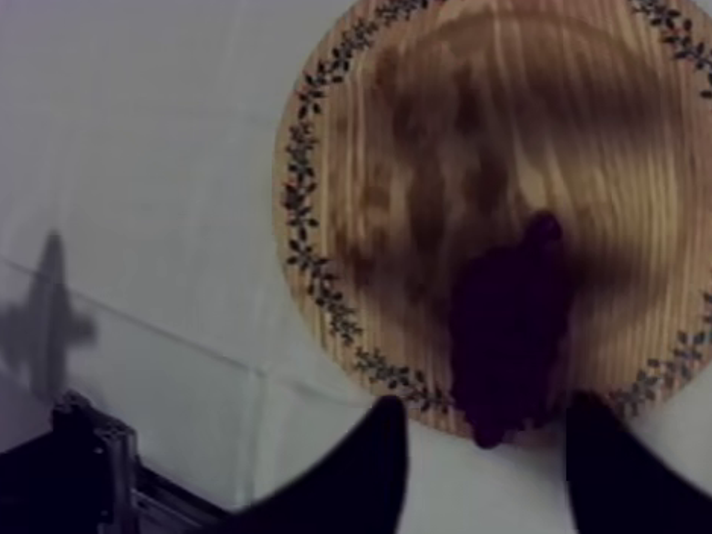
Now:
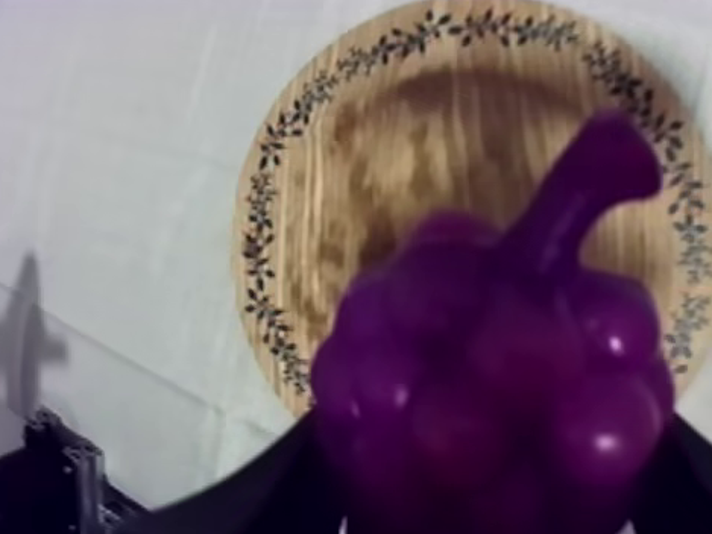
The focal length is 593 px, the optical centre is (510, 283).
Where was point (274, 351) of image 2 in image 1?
[319, 302]
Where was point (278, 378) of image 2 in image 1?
[324, 331]
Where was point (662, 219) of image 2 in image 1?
[711, 141]
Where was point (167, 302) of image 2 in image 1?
[203, 265]
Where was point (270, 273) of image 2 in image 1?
[313, 222]
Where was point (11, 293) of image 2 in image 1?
[33, 276]
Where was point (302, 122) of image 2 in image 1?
[342, 69]
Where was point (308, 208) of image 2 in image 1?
[351, 153]
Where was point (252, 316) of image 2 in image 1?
[295, 268]
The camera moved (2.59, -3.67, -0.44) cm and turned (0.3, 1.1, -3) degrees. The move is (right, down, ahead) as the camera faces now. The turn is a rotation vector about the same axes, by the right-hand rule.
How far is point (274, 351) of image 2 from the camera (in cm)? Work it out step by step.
In image 1: (319, 302)
Lens distortion: too large to triangulate
Estimated depth: about 36.3 cm
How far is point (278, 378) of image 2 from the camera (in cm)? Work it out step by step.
In image 1: (324, 331)
Lens distortion: too large to triangulate
Estimated depth: about 36.4 cm
